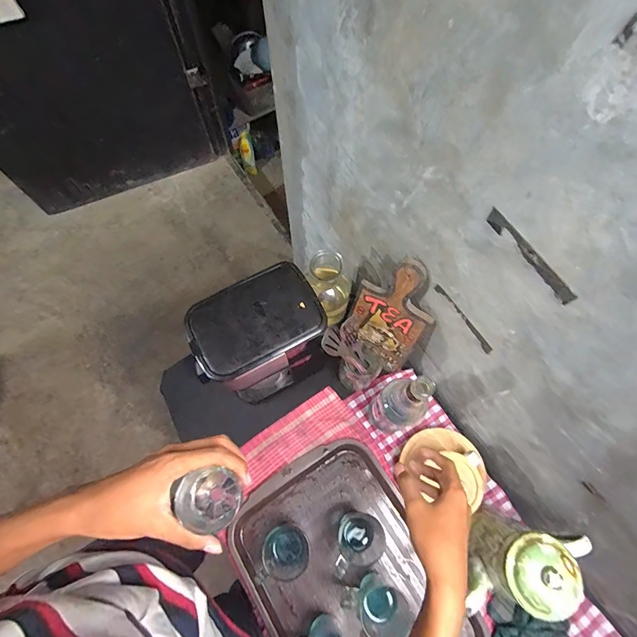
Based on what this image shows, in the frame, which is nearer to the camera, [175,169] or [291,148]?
[291,148]

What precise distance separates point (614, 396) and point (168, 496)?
44.6 centimetres

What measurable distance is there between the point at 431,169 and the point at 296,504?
610 millimetres

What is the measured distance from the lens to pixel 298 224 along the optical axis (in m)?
1.006

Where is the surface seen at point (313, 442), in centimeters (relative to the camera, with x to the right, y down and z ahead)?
(-1.0, 24.2, 72.5)

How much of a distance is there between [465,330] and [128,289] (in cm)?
157.4

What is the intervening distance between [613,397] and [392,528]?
0.467m

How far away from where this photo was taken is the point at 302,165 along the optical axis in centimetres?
78.9

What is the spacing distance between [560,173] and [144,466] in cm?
43.4

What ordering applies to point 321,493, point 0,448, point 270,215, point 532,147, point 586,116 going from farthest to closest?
point 270,215 > point 0,448 > point 321,493 > point 532,147 > point 586,116

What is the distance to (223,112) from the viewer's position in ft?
6.839

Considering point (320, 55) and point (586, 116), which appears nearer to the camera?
point (586, 116)

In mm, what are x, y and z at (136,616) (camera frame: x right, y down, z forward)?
(-194, 318, 394)

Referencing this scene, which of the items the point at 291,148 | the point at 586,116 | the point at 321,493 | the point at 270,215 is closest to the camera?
the point at 586,116

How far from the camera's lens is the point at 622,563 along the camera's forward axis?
0.508 meters

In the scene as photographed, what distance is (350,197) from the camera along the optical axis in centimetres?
67.2

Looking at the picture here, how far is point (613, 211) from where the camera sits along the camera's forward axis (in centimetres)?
28.4

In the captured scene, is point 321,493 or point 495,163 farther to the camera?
point 321,493

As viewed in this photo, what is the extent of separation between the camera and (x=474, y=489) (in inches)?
23.52

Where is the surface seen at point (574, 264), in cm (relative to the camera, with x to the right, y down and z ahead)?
(23.6, -4.9, 34.1)

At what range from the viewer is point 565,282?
1.175 feet

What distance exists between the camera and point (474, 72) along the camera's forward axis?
13.01 inches

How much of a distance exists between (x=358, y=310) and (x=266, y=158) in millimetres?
1986
